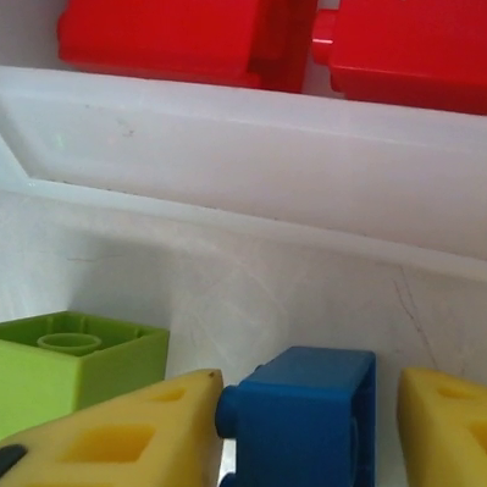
left or right of the jaws: the green lego at 45,376 Answer: left
Is the blue lego at 309,431 within a radius of 2 inches around the gripper fingertips? True or false? Answer: true
How far off is the green lego at 45,376 from whoever took this picture? Answer: roughly 3.5 inches
